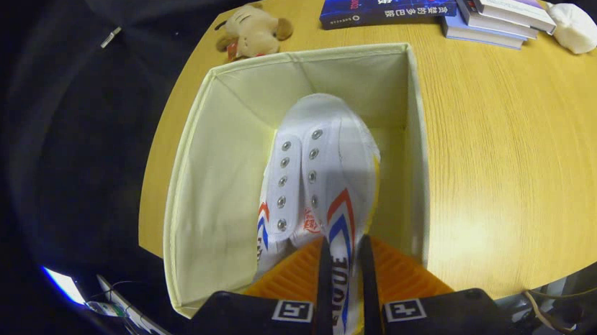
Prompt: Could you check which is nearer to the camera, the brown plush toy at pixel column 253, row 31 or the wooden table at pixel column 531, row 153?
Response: wooden table

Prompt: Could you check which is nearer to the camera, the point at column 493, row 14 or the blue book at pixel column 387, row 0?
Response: point at column 493, row 14

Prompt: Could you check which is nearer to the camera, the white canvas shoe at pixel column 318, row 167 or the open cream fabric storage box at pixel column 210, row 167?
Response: white canvas shoe

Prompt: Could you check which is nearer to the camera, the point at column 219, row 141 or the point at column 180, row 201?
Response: point at column 180, row 201

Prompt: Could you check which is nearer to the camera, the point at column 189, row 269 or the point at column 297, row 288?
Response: point at column 297, row 288

